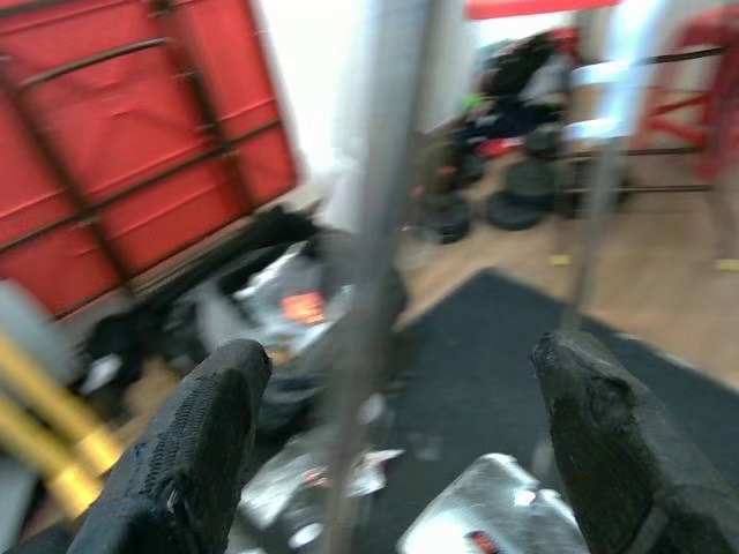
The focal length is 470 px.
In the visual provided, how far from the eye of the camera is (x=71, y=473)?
98.5 centimetres

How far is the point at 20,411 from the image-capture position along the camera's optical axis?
3.205 feet

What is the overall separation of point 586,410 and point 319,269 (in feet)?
3.48

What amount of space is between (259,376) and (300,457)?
930 millimetres

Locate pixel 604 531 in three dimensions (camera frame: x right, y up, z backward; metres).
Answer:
(0.036, -0.041, -0.074)

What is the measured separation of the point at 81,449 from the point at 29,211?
548 mm

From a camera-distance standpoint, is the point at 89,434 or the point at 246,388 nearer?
the point at 246,388

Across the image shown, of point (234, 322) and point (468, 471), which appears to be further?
point (234, 322)

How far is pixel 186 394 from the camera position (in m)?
0.08

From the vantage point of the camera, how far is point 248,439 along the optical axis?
93mm

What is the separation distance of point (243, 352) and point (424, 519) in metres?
0.86

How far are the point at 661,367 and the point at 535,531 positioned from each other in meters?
0.52

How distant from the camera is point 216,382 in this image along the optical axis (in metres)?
0.08

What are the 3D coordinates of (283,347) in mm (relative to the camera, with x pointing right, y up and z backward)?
(-209, -164, -1053)

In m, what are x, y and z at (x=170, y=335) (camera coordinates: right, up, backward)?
(-0.423, -0.124, -0.958)

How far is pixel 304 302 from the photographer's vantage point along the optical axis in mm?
1083

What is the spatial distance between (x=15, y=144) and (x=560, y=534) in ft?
4.19

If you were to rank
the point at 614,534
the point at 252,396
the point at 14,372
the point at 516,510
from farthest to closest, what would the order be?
the point at 14,372 → the point at 516,510 → the point at 252,396 → the point at 614,534

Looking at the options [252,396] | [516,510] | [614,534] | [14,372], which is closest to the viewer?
[614,534]

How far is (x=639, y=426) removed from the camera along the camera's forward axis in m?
0.07

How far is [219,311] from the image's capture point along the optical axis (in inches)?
38.90

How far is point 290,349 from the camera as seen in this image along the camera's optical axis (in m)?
1.05

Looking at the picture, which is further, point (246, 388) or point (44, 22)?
point (44, 22)
